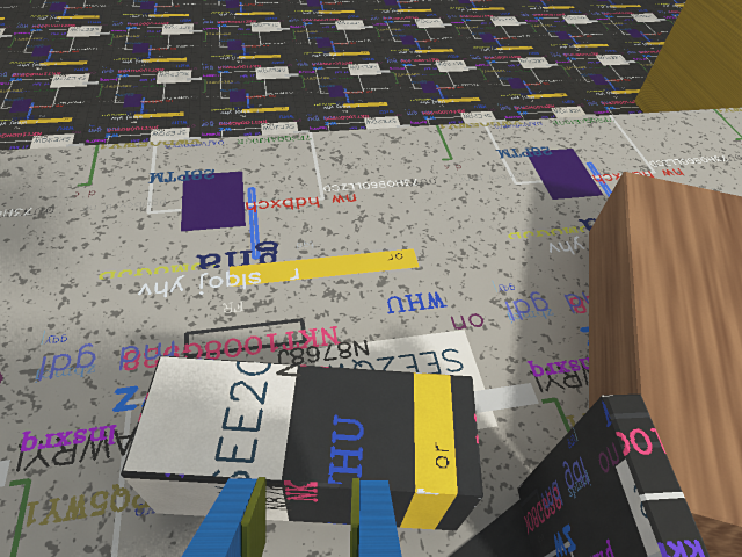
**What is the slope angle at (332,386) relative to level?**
0 degrees.

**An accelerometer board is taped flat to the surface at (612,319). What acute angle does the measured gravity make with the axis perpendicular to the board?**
90 degrees.

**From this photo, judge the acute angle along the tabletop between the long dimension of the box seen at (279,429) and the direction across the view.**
2 degrees.

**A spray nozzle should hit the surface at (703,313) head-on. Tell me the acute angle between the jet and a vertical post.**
0 degrees.

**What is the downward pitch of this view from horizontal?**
51 degrees.

